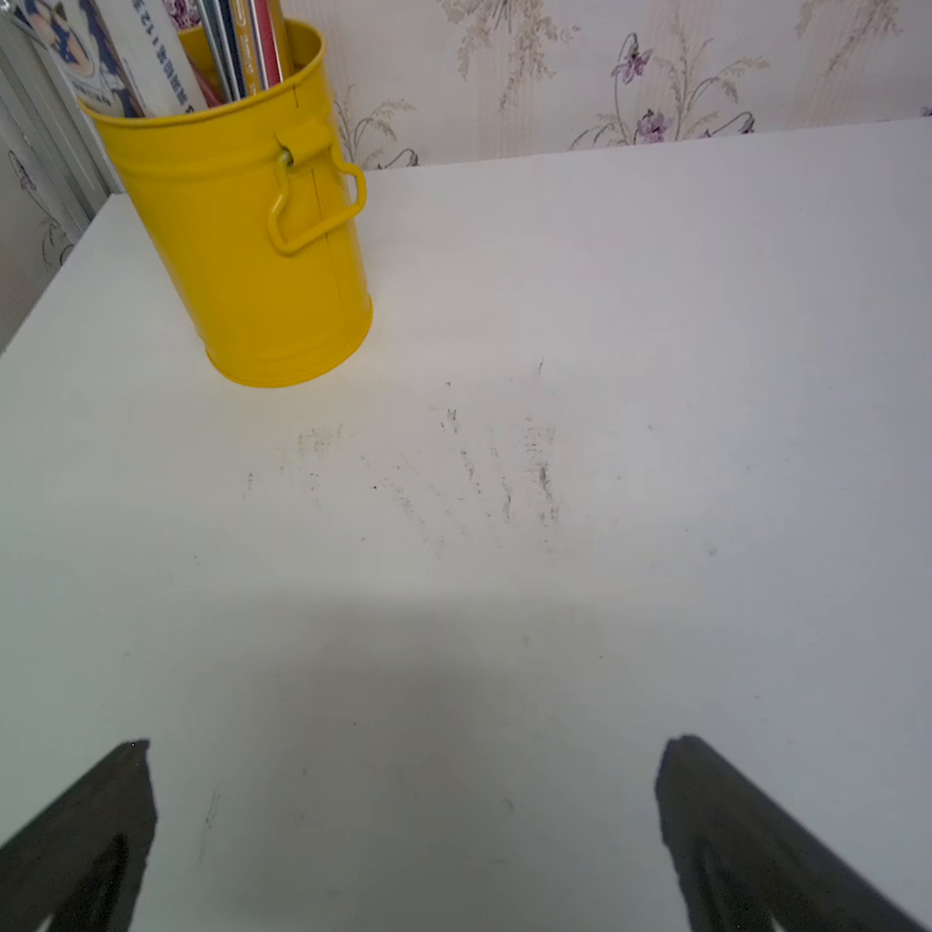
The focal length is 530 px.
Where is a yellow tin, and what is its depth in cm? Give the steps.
Position in the image: (253, 245)
Endpoints: (161, 257), (347, 162)
Size in pixels = sqrt((347 - 161)^2 + (257 - 162)^2) = 209 px
True size ≈ 8.6 cm
Distance from the camera = focal length * true size / size in pixels = 530 * 8.6 / 209 = 21.8 cm
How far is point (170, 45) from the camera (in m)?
0.185
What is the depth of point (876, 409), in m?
0.210
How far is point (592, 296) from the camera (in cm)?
27.5
